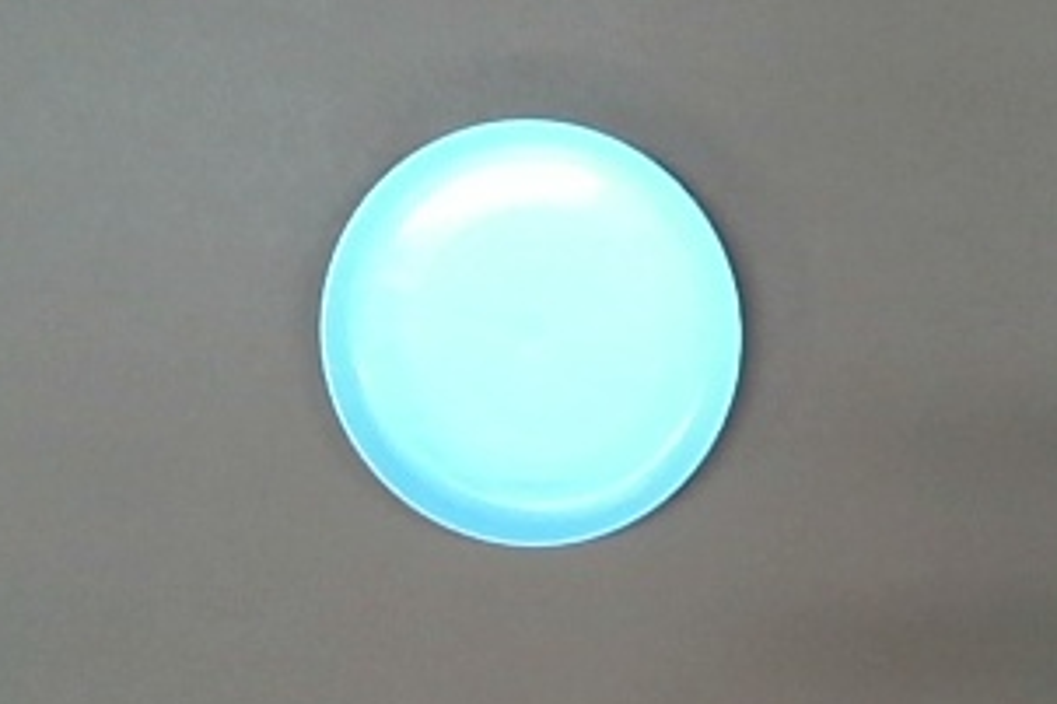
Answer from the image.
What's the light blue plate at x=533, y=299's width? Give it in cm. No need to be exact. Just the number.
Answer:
18
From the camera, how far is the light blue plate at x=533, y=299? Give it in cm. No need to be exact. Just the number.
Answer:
60
